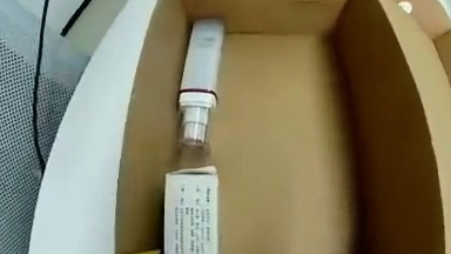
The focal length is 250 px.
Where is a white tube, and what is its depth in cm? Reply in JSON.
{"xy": [199, 98], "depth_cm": 17.8}
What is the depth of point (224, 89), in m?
0.21
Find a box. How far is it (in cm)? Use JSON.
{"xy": [352, 149], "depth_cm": 19.2}
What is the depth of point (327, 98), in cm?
20.8
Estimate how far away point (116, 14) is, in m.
1.31
